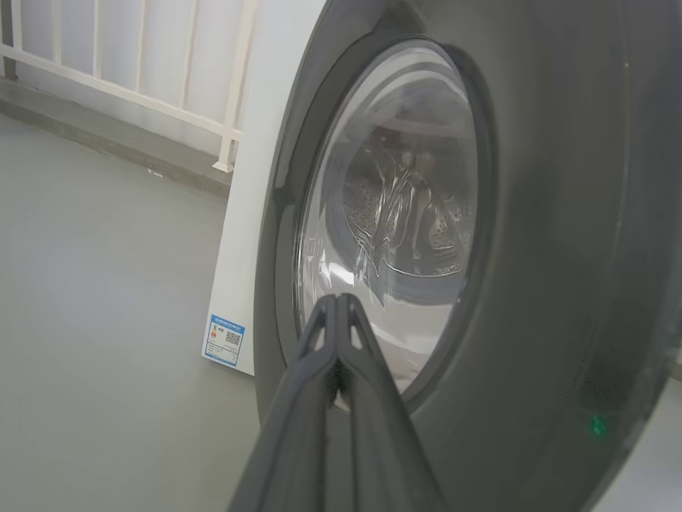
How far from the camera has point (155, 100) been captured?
1221 millimetres

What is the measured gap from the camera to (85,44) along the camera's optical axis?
1165 millimetres

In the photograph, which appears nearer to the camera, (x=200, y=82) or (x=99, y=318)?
(x=99, y=318)

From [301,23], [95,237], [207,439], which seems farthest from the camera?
[95,237]

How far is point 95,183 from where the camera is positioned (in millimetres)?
1139

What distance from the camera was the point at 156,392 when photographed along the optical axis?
1.983 ft

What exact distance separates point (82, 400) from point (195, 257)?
1.604 feet

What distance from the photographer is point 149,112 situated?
1282mm

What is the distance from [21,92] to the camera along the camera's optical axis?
1.242 meters

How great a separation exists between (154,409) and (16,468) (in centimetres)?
18.7

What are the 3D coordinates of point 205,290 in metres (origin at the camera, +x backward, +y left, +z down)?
(-0.862, 0.337, 0.087)

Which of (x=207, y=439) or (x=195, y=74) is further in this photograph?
(x=195, y=74)

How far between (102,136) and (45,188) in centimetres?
29.9

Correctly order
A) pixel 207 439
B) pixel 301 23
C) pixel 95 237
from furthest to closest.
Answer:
pixel 95 237 > pixel 207 439 > pixel 301 23

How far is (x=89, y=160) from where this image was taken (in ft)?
4.097

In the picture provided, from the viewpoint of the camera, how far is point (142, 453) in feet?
1.686

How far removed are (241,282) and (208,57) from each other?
94.9 centimetres

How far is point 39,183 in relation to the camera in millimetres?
1034

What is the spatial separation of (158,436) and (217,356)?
0.164 m

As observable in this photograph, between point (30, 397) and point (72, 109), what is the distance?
1238mm

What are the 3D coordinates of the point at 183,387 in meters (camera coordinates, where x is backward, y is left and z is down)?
(-0.630, 0.287, 0.242)

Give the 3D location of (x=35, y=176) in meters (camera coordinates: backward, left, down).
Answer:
(-1.057, 0.980, -0.257)

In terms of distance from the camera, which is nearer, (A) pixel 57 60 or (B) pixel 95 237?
(B) pixel 95 237
